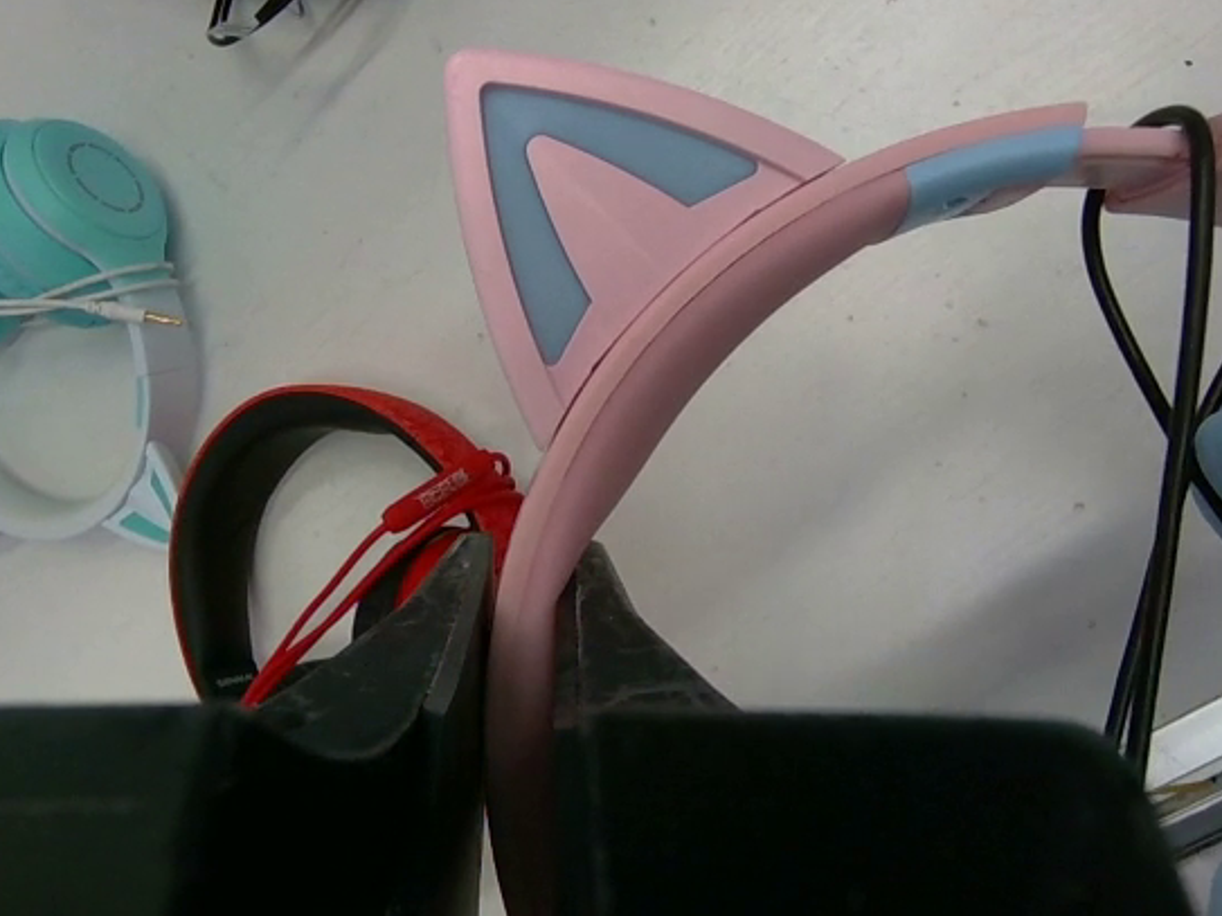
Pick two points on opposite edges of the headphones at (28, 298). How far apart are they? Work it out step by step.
Actual span ≈ 18.7 cm
Endpoints: (25, 123), (34, 539)
Span in the image = √((34 - 25)² + (539 - 123)²) = 416 px
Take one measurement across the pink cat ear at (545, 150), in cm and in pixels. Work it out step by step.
Actual span ≈ 4.1 cm
Endpoints: (455, 57), (670, 281)
Span in the image = √((670 - 455)² + (281 - 57)²) = 310 px
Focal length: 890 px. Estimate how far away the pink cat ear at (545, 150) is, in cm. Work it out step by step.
Distance = focal length · actual span / span in the image = 890 · 4.1 / 310 = 11.8 cm
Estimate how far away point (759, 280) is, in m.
0.114
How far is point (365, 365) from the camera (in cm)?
37.3
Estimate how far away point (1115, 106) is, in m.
0.270
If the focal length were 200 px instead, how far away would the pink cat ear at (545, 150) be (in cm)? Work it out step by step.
Distance = focal length · actual span / span in the image = 200 · 4.1 / 310 = 2.6 cm
